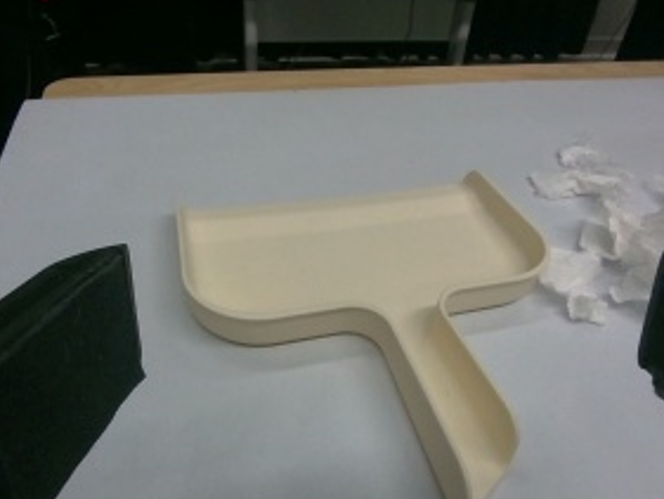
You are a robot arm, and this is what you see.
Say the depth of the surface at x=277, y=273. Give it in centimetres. 24.5 cm
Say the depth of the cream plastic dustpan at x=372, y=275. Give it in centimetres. 24.8 cm
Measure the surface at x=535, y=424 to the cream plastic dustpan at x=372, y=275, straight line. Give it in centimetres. 9.6 cm
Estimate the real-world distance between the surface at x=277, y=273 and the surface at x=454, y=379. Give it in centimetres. 9.6 cm
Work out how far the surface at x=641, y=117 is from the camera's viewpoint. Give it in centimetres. 43.5 cm
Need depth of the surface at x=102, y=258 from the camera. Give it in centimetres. 7.8 cm
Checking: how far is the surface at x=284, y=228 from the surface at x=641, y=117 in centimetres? 35.0 cm
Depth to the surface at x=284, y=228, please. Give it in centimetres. 27.3 cm
